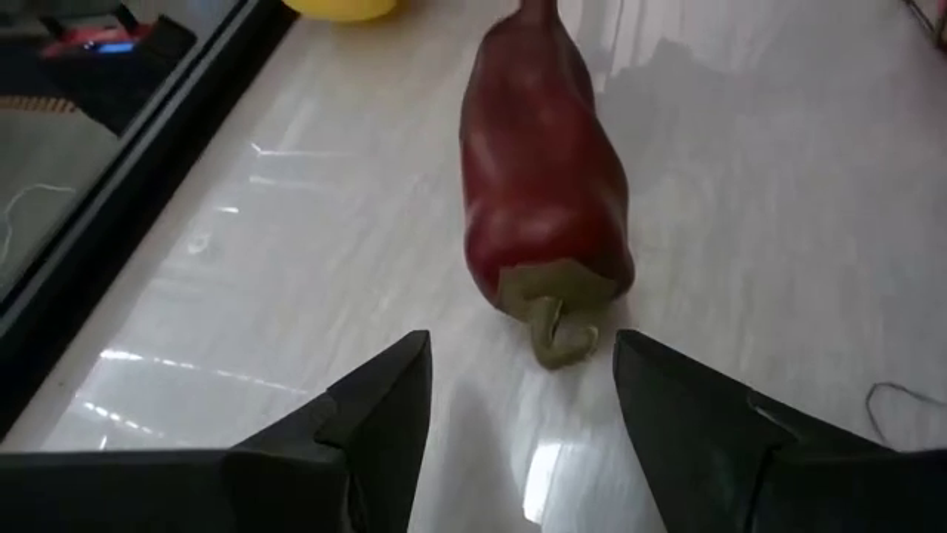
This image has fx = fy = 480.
[INFO] gripper-frame in-plane end effector move to the dark red pepper seen at column 540, row 193: right by 0.1 inches / up by 1.4 inches
[INFO] TCP advance needed to reach the dark red pepper seen at column 540, row 193: 0.3 inches
